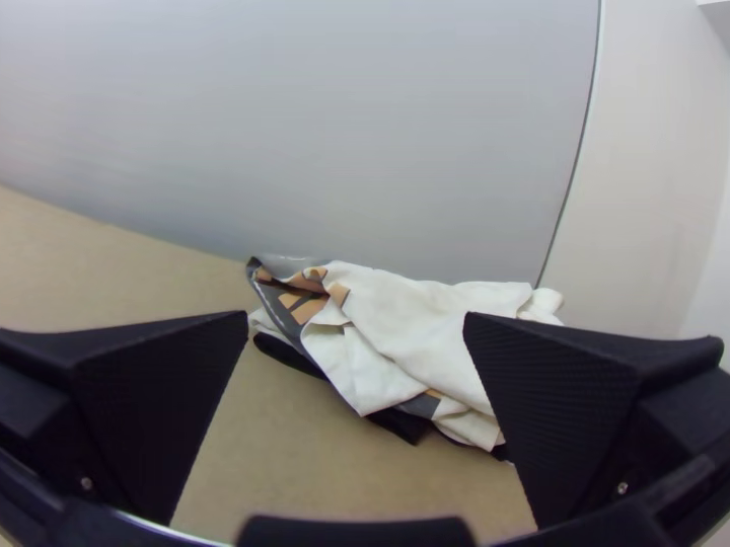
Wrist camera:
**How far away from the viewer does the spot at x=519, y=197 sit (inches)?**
The spot at x=519, y=197 sits about 26.0 inches away.

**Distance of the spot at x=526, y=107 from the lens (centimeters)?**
That's 59.5 centimeters.

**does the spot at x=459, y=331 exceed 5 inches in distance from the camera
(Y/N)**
Y

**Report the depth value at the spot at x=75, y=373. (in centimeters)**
The camera is 3.9 centimeters from the spot at x=75, y=373.

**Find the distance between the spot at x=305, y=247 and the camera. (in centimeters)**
61.2 centimeters or so.

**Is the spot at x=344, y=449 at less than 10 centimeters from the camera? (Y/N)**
N

